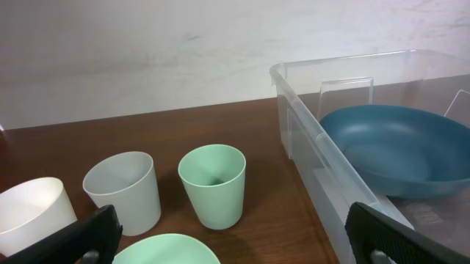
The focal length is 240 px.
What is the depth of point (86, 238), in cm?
7.5
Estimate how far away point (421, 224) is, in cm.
27.1
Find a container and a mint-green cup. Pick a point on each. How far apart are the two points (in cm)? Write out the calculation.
Container: at (418, 79), depth ≈ 40.0 cm
Mint-green cup: at (213, 165), depth ≈ 31.5 cm
Gap in the image plane ≈ 36.5 cm
Depth gap = 40.0 - 31.5 = 8.5 cm
Straight-line distance = √(gap in the image plane² + depth gap²) = √(36.5² + 8.5²) = 37.5 cm
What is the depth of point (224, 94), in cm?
62.5
